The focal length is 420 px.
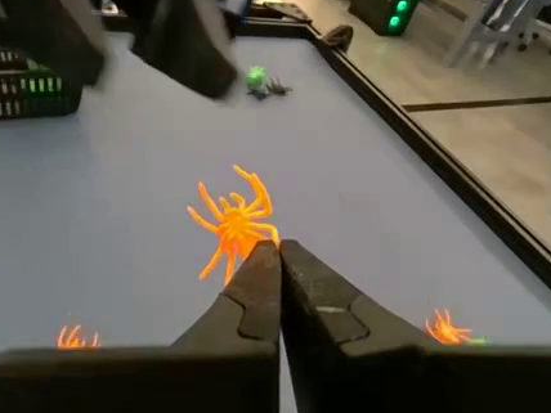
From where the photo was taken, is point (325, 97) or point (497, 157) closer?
point (325, 97)

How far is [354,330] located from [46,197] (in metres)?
0.298

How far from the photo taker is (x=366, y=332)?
64 millimetres

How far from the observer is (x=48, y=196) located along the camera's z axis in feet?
0.982

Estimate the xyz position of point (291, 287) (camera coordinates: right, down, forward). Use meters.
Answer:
(0.003, 0.016, 0.084)

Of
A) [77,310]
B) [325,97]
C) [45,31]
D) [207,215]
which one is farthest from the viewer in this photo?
[325,97]

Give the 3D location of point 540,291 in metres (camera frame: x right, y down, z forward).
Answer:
(0.226, 0.073, 0.383)

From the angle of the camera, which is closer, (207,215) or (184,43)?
(184,43)

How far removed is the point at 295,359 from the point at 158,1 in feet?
0.521

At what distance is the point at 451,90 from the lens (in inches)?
111.89

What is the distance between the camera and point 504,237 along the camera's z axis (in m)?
0.419

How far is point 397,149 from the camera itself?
1.600 feet

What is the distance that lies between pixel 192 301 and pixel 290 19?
0.504 metres

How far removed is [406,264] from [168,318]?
0.663ft

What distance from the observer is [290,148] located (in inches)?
16.90

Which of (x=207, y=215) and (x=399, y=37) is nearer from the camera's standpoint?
(x=207, y=215)

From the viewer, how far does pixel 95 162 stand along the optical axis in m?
0.338

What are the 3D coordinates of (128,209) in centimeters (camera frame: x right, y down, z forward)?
(-11.4, 0.2, 31.3)

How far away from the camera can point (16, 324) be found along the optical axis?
0.229 meters

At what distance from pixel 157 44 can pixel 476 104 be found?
2.983m

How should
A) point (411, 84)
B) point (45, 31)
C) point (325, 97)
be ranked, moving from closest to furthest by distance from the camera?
point (45, 31) → point (325, 97) → point (411, 84)

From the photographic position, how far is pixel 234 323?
65 mm

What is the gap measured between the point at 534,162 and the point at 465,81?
0.876 meters
